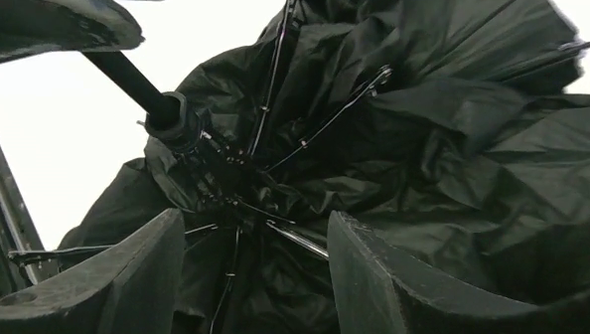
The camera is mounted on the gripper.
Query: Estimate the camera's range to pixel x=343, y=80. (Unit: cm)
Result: about 29.6 cm
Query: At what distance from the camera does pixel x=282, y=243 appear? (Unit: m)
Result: about 0.280 m
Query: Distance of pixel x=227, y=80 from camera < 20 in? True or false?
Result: true
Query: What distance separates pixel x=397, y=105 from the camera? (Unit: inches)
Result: about 11.0 in
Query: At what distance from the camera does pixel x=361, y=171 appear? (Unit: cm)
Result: about 31.5 cm
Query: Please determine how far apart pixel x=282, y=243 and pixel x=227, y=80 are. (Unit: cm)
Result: about 13.0 cm
